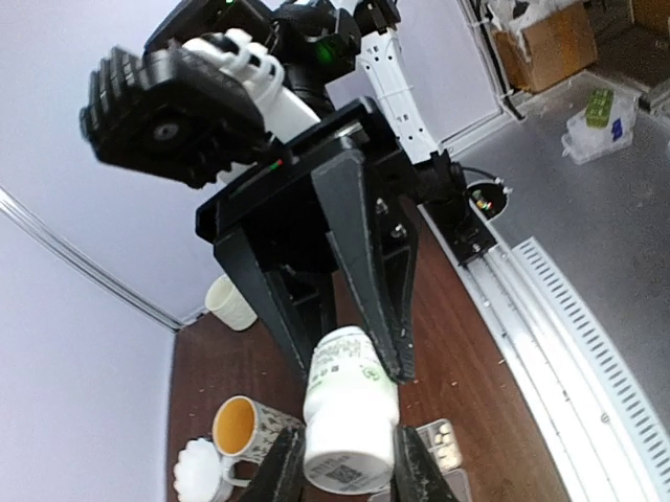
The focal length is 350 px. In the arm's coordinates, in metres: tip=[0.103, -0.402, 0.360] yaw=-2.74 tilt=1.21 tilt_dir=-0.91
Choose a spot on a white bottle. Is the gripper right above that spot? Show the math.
White bottle: pixel (352, 413)
Going straight down, the gripper lands at: (348, 443)
Offset right in the image ~ 0.008 m
Offset up in the image ~ 0.005 m
Image right, in the arm's axes = (cos(yaw), sin(yaw)) = (cos(-2.74), sin(-2.74)) = (-0.920, -0.391)
Image up, in the arm's axes = (-sin(yaw), cos(yaw)) = (0.391, -0.920)
Move = offset right * image right + offset up * image up = 0.008 * (-0.920, -0.391) + 0.005 * (0.391, -0.920) = (-0.005, -0.008) m
Target = tip + move = (0.103, -0.402) + (-0.005, -0.008) = (0.098, -0.410) m
Length of the move = sqrt((-0.005)**2 + (-0.008)**2) = 0.009 m
Lined up (within 0.02 m)? 0.009 < 0.02, so yes
